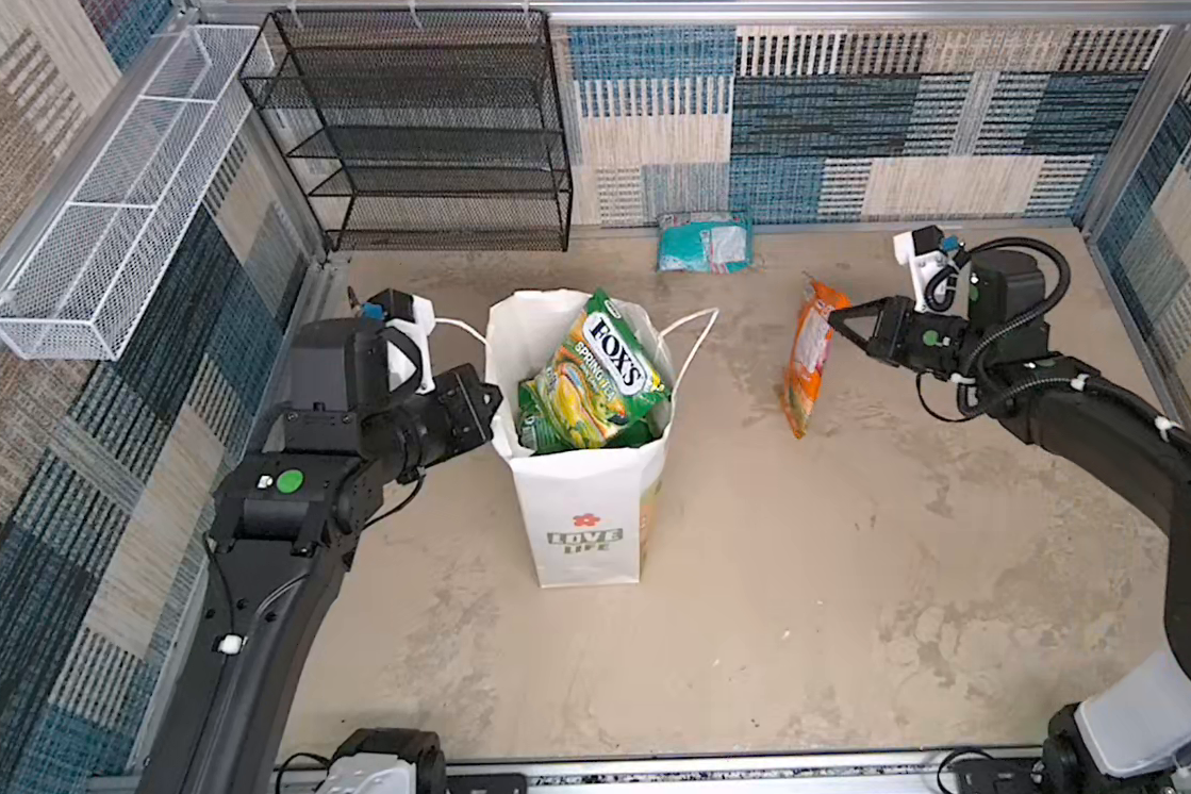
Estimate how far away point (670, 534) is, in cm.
93.5
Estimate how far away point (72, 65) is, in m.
0.773
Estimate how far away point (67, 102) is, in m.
0.764
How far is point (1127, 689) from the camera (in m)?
0.604
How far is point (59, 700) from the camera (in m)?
0.733
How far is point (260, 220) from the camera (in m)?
1.123
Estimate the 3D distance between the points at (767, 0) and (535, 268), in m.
0.495
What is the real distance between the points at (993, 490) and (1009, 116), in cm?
53.4
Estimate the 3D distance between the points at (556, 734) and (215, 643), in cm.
44.8
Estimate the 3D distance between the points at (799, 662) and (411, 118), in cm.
85.1
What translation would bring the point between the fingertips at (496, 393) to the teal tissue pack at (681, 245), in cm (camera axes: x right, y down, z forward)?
17.5, -17.2, 43.8
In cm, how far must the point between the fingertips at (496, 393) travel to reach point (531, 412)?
11.8
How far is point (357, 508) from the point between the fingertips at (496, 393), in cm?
24.9
